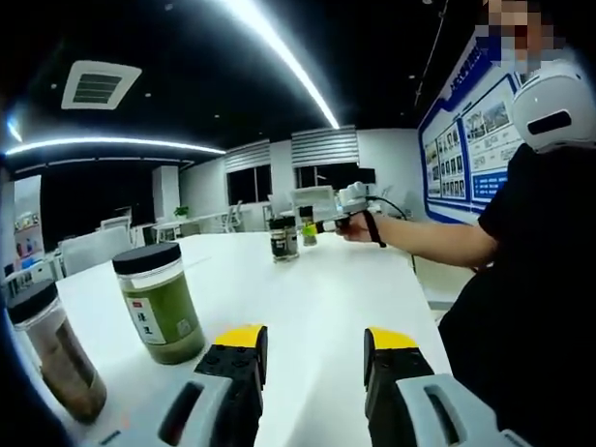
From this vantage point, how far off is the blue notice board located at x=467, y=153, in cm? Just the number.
161.8
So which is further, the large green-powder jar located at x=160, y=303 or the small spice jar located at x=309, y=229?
small spice jar
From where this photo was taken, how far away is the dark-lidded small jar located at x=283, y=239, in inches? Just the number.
19.4
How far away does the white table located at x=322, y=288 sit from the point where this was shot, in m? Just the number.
0.332
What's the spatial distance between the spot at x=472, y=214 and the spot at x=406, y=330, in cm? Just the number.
233.5
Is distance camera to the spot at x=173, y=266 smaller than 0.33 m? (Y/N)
Y
